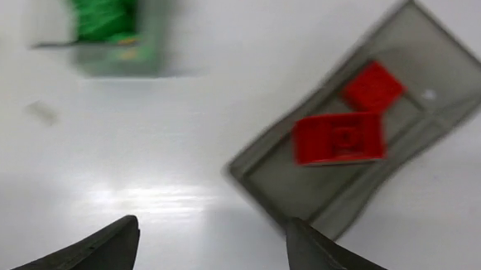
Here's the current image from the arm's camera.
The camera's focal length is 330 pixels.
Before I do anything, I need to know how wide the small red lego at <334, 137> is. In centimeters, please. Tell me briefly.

Side to side, the width of the small red lego at <334, 137> is about 3.3 centimeters.

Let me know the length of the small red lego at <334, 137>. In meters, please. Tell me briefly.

The longest visible dimension of the small red lego at <334, 137> is 0.062 meters.

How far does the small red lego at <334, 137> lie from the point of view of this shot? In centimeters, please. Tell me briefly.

The small red lego at <334, 137> is at a depth of 22.1 centimeters.

